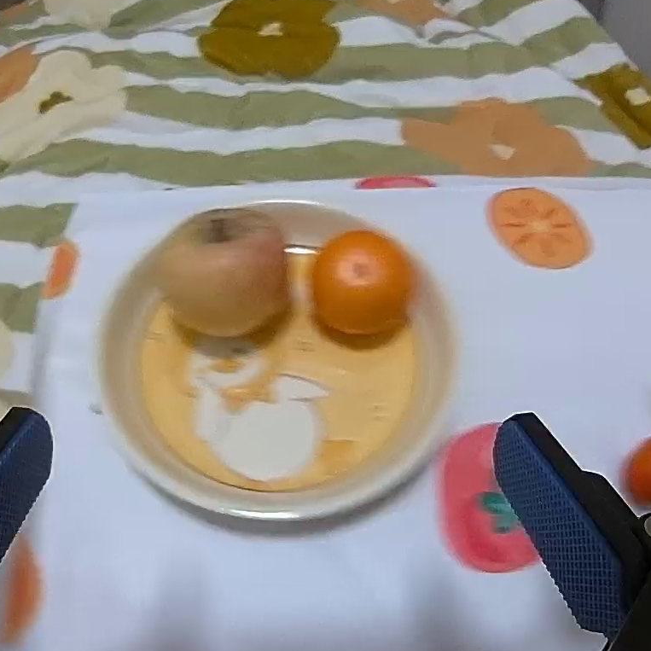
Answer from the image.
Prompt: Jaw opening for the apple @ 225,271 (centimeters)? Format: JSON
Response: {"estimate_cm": 7.2}

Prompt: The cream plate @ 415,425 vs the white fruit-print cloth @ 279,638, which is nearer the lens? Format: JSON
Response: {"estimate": "white fruit-print cloth"}

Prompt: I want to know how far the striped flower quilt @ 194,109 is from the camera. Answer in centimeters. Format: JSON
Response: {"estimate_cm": 77.4}

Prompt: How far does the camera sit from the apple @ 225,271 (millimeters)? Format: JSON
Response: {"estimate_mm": 258}

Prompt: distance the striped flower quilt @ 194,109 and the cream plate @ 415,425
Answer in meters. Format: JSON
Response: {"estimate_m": 0.644}

